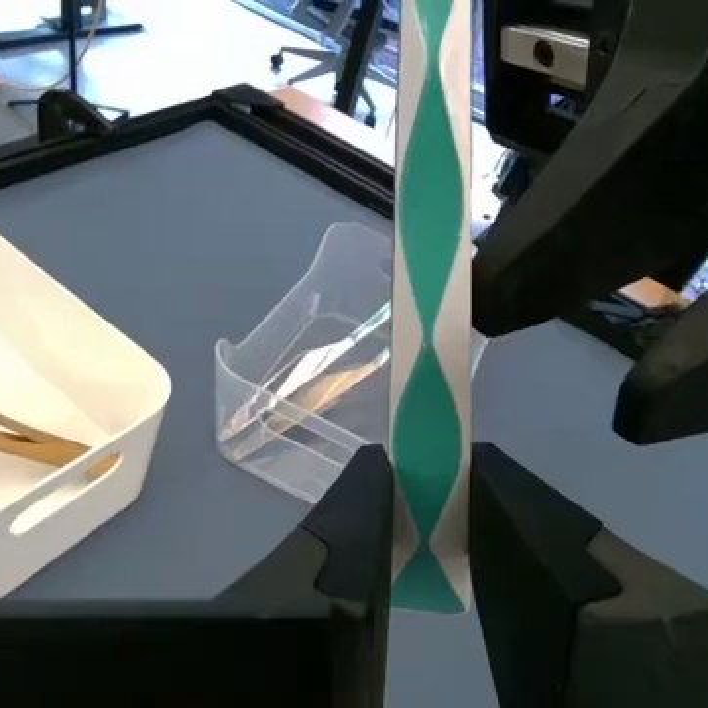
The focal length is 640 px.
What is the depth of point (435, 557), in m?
0.097
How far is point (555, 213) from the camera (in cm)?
9.8
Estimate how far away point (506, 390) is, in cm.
51.7
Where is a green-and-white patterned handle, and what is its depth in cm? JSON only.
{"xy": [431, 327], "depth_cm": 9.3}
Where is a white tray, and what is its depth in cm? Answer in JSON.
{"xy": [20, 512], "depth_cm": 26.1}
